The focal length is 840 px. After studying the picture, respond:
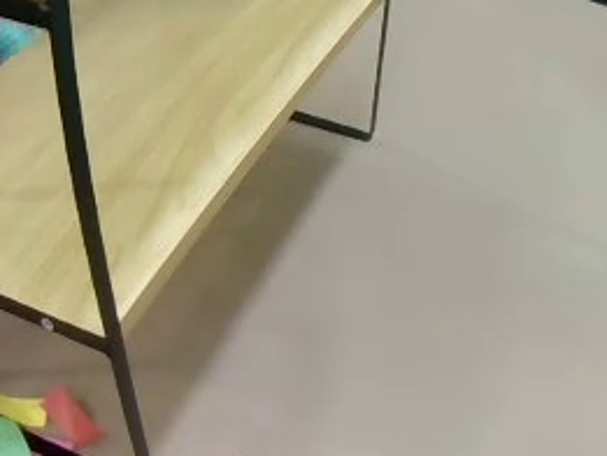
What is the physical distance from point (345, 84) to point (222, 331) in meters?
0.33

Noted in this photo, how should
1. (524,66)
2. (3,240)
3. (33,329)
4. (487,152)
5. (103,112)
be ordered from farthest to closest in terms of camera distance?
(524,66), (487,152), (33,329), (103,112), (3,240)

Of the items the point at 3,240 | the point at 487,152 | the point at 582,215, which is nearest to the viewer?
the point at 3,240

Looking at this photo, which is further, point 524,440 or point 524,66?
point 524,66

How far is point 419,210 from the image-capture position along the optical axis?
70.5cm

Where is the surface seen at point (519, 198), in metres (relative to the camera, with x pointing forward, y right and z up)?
(0.719, 0.188, 0.025)

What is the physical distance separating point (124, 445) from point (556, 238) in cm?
38.6

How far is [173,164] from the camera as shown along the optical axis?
0.48 m

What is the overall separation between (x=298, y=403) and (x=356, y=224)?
0.18m

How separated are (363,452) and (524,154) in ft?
1.17

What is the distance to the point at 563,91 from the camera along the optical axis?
2.783ft

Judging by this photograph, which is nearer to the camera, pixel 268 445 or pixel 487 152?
pixel 268 445

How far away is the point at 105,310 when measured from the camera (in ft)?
1.25

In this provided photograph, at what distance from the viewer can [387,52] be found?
0.88 m

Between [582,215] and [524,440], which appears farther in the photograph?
[582,215]

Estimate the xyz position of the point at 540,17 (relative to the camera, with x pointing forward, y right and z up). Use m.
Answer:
(0.958, 0.279, 0.252)

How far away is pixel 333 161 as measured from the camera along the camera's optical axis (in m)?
0.75

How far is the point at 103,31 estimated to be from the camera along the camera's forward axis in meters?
0.59

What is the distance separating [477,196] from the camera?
2.364 ft

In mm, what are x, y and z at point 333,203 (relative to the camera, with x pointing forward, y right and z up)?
(707, 25, 20)

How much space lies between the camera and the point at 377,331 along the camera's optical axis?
60.9 centimetres

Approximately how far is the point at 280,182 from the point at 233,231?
7.2cm

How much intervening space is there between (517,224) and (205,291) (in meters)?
0.27
